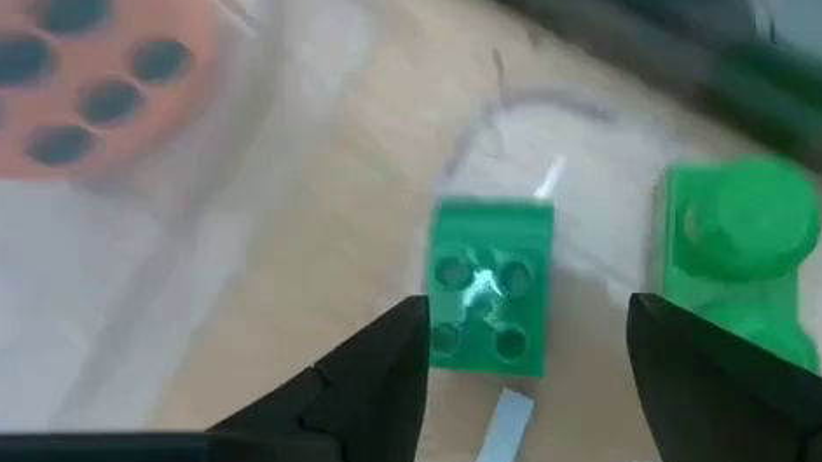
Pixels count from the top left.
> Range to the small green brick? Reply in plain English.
It's 13.8 centimetres away.
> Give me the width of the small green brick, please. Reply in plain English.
Best guess: 3.0 centimetres.
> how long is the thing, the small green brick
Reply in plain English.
Approximately 4.5 centimetres.
